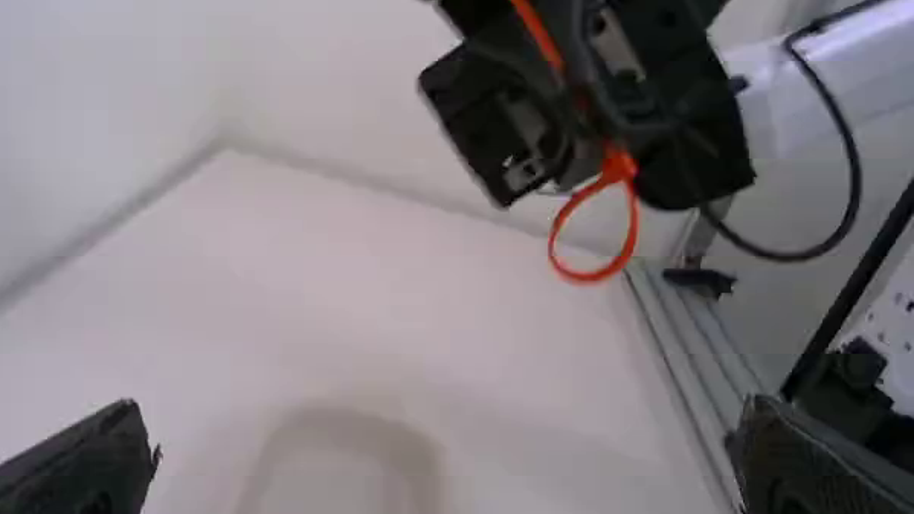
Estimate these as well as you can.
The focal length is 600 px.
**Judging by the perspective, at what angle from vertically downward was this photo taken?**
64 deg

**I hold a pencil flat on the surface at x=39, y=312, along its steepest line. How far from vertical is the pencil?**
90 deg

